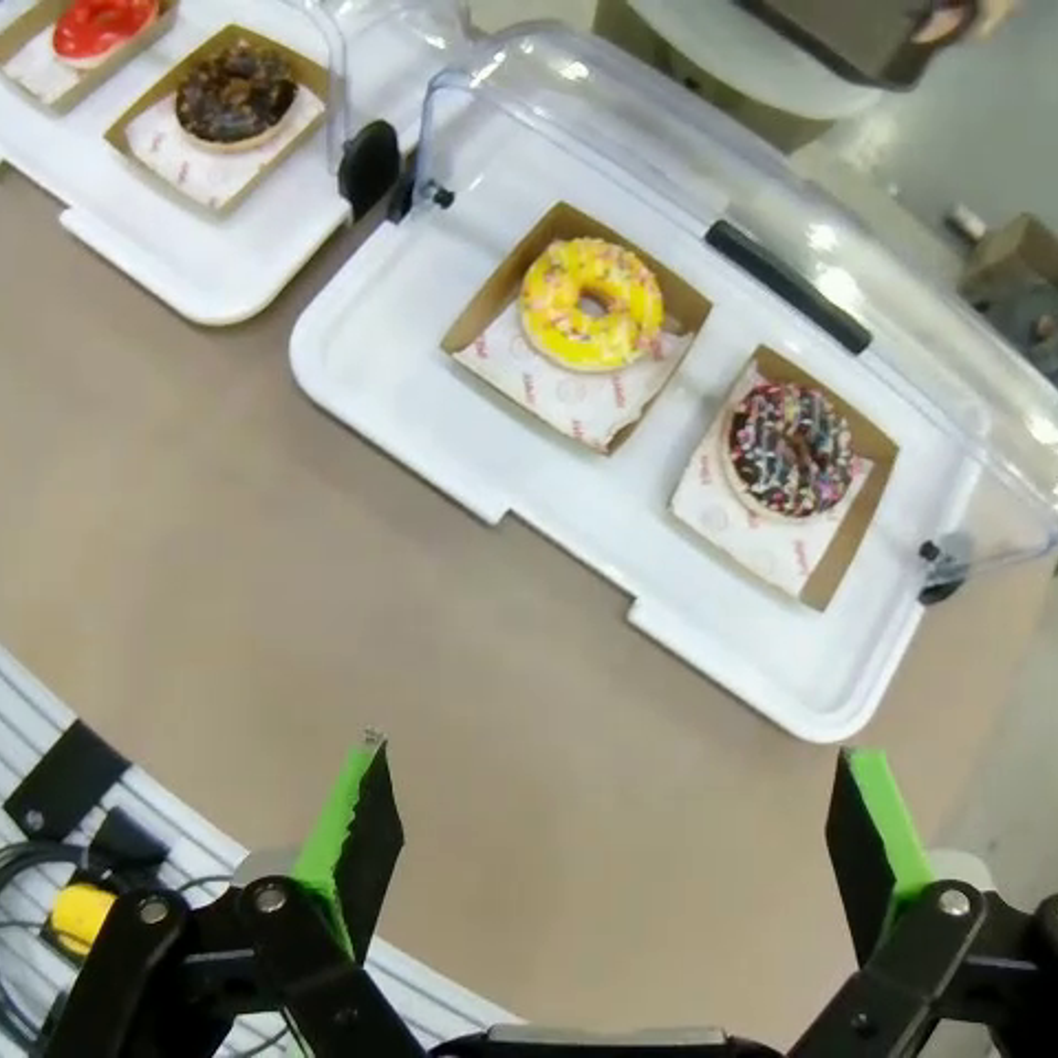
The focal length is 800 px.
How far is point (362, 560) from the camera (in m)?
0.48
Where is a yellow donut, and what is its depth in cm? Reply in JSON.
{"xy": [580, 270], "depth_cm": 50.2}
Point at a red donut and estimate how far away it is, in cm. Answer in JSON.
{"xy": [80, 42], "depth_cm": 45.6}
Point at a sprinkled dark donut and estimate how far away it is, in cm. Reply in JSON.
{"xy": [785, 439], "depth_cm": 51.9}
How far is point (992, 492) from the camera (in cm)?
56.3
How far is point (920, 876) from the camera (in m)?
0.10
